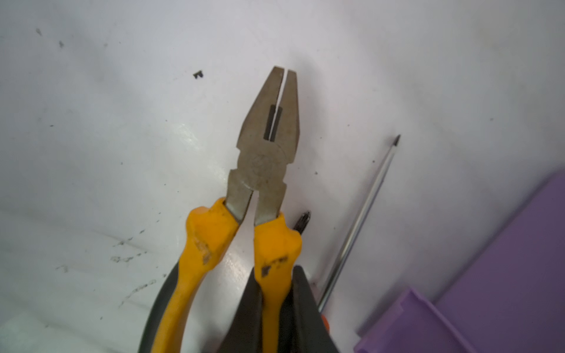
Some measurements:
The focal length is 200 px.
Tell me how far into the scene the lilac plastic box at (504,259) sits, measured from the camera. (in centimeters) Round it. Reply in plain English.

The camera sees the lilac plastic box at (504,259) at a depth of 10 centimetres.

Compute the depth of the spot at pixel (155,36) in camera coordinates. (in centimeters) Round it. Reply in plain English.

From the lens, the spot at pixel (155,36) is about 10 centimetres away.

Camera distance of the yellow-handled steel pliers at (269,158), in centimeters? Round it. Reply in plain English.

From the look of it, the yellow-handled steel pliers at (269,158) are 8 centimetres from the camera.

I need to know: is the spot at pixel (217,218) over 5 centimetres from the camera? (yes/no)

Yes.

Depth of the spot at pixel (102,225) from the viewer, in centimeters? Round it. Reply in plain English.

The range from the camera to the spot at pixel (102,225) is 12 centimetres.

Quick one: depth of the spot at pixel (237,83), in centimeters? Round it. Reply in plain English.

The spot at pixel (237,83) appears at a camera distance of 11 centimetres.

